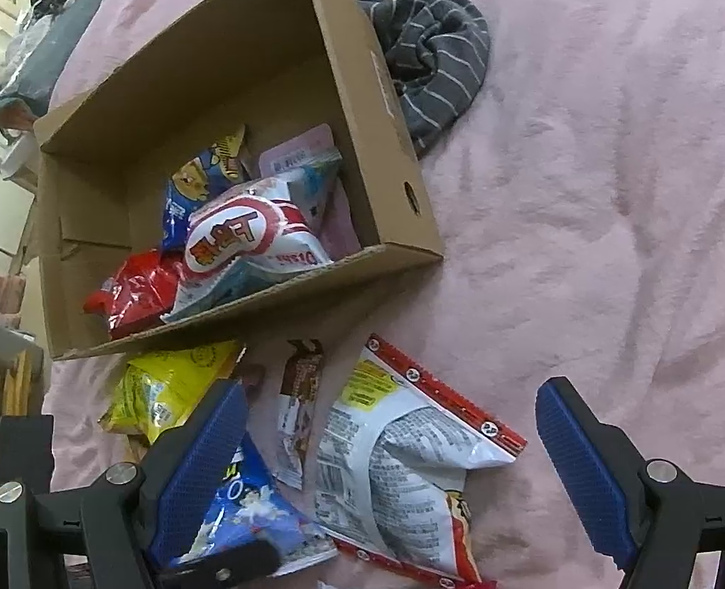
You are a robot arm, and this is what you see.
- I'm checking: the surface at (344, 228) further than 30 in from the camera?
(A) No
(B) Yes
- (A) No
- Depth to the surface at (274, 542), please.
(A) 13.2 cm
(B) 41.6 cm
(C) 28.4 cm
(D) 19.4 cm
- (D) 19.4 cm
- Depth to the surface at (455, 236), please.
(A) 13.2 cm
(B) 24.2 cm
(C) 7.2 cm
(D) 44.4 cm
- (B) 24.2 cm
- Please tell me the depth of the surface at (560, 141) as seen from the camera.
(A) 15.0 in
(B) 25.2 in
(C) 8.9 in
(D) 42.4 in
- (C) 8.9 in
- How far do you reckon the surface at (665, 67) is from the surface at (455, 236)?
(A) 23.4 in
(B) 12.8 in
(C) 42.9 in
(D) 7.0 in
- (D) 7.0 in
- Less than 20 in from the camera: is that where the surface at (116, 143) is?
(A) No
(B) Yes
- (B) Yes
